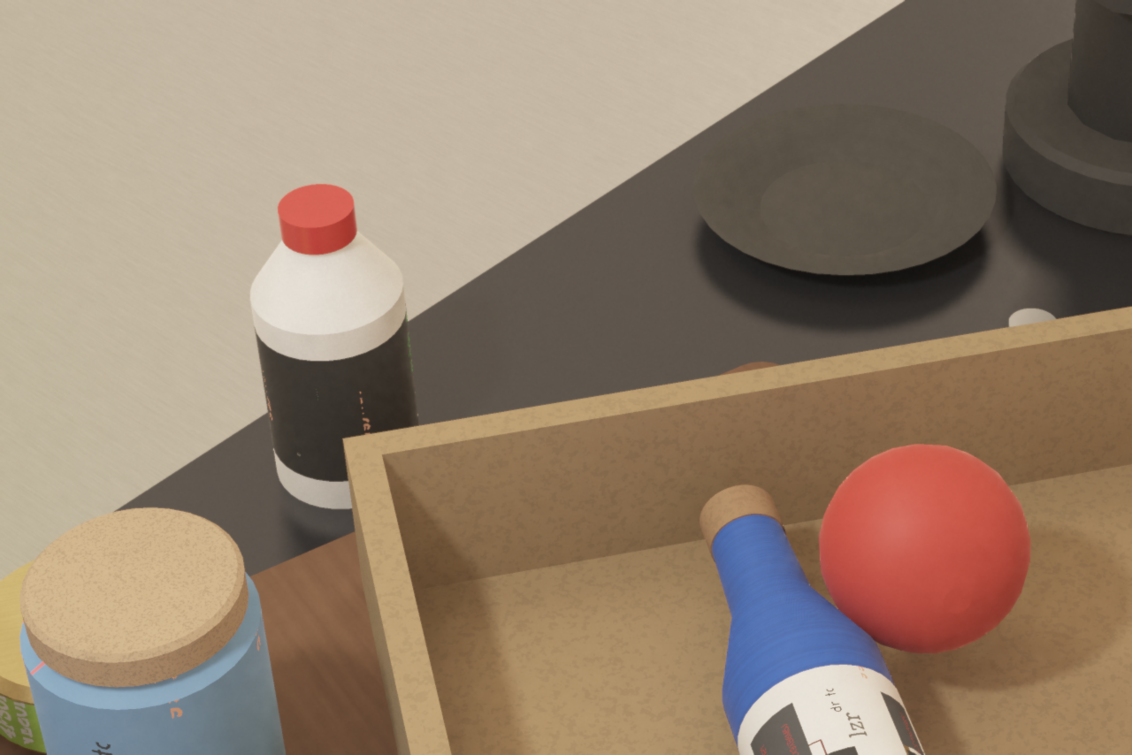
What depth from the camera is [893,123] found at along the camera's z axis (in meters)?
1.231

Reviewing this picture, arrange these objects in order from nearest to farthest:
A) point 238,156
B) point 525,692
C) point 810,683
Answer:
point 810,683, point 525,692, point 238,156

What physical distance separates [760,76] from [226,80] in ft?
1.962

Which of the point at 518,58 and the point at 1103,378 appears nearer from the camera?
the point at 1103,378

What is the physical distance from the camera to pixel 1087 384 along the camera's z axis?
1.013 m

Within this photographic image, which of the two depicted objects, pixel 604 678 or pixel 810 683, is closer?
pixel 810 683

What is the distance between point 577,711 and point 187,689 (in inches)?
7.28

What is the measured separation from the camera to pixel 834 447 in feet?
3.300

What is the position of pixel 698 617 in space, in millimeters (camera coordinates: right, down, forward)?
(51, 93, 987)

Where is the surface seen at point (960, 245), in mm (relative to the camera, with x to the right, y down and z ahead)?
(178, -60, 1147)

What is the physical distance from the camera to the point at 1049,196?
118.2 centimetres

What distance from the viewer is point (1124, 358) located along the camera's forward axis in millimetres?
1008

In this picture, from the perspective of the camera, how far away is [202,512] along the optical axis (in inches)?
41.51

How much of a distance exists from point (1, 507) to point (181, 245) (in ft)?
1.366

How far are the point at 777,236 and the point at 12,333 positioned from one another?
148.0cm

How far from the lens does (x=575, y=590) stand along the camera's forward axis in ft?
3.289

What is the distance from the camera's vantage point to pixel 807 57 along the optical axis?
2.842 meters
